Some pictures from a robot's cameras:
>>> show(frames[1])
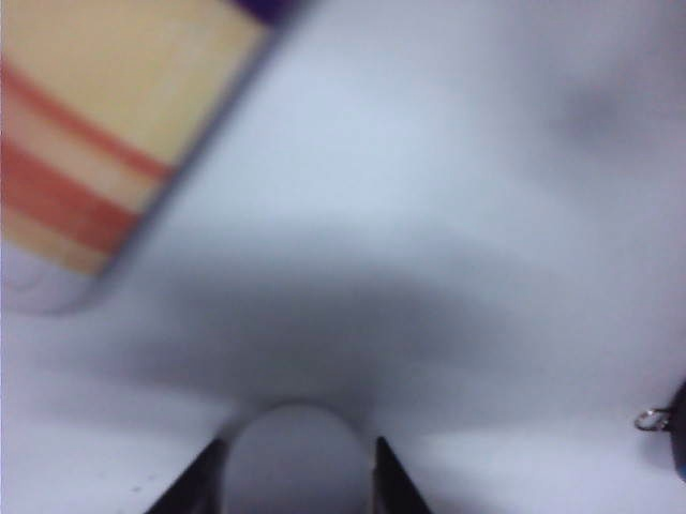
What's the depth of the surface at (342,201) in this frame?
In camera coordinates, the surface at (342,201) has a depth of 75 mm.
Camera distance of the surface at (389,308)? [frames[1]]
The surface at (389,308) sits 90 mm from the camera.
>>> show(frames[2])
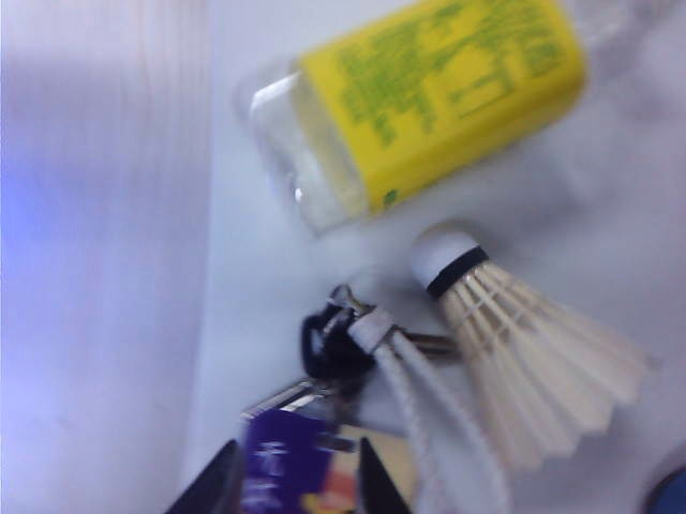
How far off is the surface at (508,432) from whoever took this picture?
Along the camera's viewing axis, the surface at (508,432) is 154 mm out.
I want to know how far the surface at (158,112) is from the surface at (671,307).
distance from the surface at (158,112) to the surface at (671,307) is roughly 260 mm
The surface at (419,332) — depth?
The scene depth at the surface at (419,332) is 199 mm.
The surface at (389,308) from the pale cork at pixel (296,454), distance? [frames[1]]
Taking depth into account, the surface at (389,308) and the pale cork at pixel (296,454) are 31 mm apart.
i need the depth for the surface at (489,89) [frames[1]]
In camera coordinates, the surface at (489,89) has a depth of 69 mm.
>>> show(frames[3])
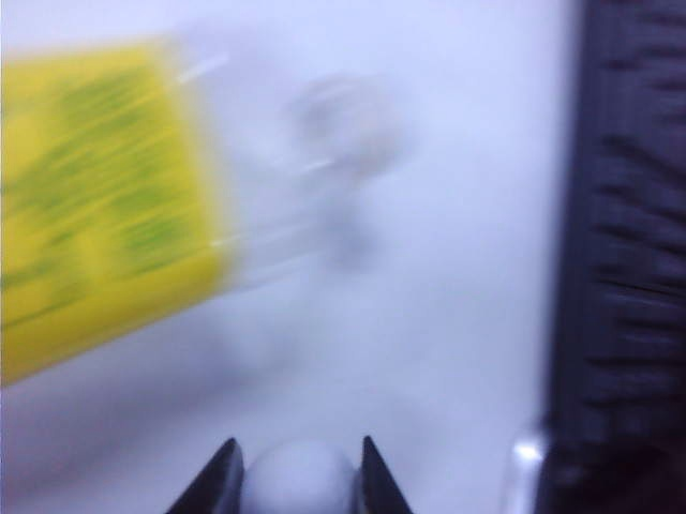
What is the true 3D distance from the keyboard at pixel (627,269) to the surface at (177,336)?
The estimated distance from the surface at (177,336) to the keyboard at pixel (627,269) is 209 mm.
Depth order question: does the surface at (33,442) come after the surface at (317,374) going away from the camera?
no
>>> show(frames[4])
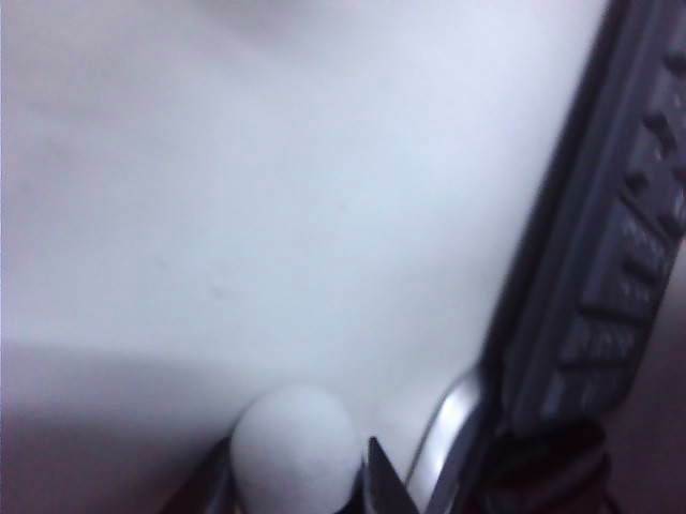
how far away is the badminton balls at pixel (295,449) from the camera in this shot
In this image, the depth of the badminton balls at pixel (295,449) is roughly 92 mm.
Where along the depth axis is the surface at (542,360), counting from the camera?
The surface at (542,360) appears at a camera distance of 152 mm.
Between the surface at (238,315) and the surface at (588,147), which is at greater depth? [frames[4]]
Given the surface at (238,315) and the surface at (588,147), the farther one from the lens is the surface at (588,147).
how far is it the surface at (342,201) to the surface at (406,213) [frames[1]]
distance from the surface at (342,201) to the surface at (406,213) is roughly 11 mm
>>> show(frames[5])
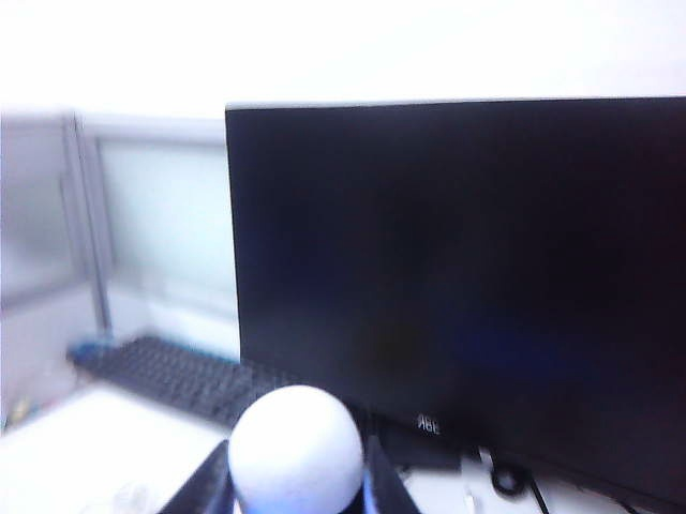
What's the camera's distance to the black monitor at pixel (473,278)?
Relative to the camera, the black monitor at pixel (473,278) sits at a depth of 431 mm.
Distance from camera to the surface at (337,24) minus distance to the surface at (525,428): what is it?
Measured from the camera, the surface at (337,24) sits behind the surface at (525,428) by 144 mm.
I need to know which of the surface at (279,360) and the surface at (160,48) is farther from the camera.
Of the surface at (279,360) and the surface at (160,48), the more distant from the viewpoint is the surface at (160,48).
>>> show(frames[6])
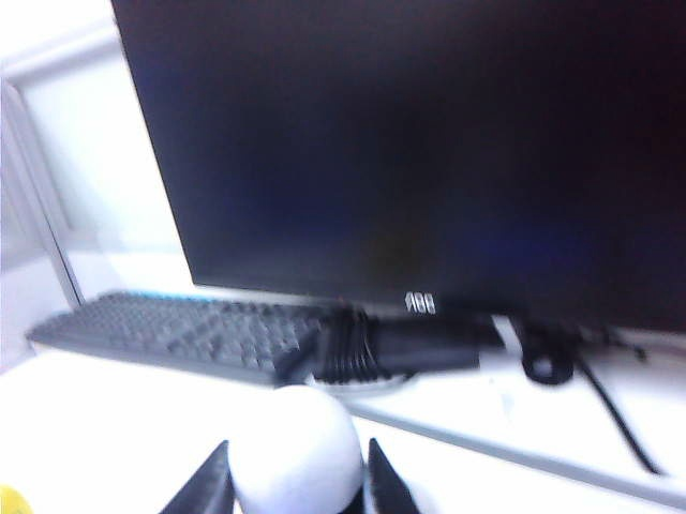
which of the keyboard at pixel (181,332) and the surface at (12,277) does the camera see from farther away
Of the keyboard at pixel (181,332) and the surface at (12,277), the one farther from the camera is the surface at (12,277).
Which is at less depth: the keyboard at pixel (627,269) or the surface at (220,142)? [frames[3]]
Comparing the keyboard at pixel (627,269) with the surface at (220,142), the nearer to the camera is the surface at (220,142).
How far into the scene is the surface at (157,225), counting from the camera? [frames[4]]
The distance from the camera to the surface at (157,225) is 79 mm.
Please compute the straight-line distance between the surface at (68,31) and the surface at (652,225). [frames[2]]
distance from the surface at (68,31) to the surface at (652,225) is roughly 298 mm
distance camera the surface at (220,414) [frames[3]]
The z-distance from the camera to the surface at (220,414) is 155 mm.
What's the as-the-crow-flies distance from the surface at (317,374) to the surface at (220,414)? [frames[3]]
In the real scene, the surface at (317,374) and the surface at (220,414) are separated by 36 mm, point to point.
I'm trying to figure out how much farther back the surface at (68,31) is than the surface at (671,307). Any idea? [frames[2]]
Seen from the camera, the surface at (68,31) lies further off than the surface at (671,307) by about 38 mm.
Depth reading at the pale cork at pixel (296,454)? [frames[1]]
The range from the camera to the pale cork at pixel (296,454) is 88 mm.
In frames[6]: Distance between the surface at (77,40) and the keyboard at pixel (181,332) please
Going straight from the surface at (77,40) to the keyboard at pixel (181,332) covers 394 mm.
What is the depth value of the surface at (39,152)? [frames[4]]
The distance from the camera to the surface at (39,152) is 65 mm.
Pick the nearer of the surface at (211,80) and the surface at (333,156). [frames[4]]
Comparing how far the surface at (211,80) and the surface at (333,156) are from the camera, the nearer is the surface at (211,80).
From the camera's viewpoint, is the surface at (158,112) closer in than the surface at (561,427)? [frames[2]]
no
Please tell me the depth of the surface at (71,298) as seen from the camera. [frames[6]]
Seen from the camera, the surface at (71,298) lies at a depth of 854 mm.
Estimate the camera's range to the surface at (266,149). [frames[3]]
The distance from the camera to the surface at (266,149) is 162 mm.
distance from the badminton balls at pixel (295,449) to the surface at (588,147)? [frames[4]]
From the badminton balls at pixel (295,449) to the surface at (588,147) it is 126 mm.
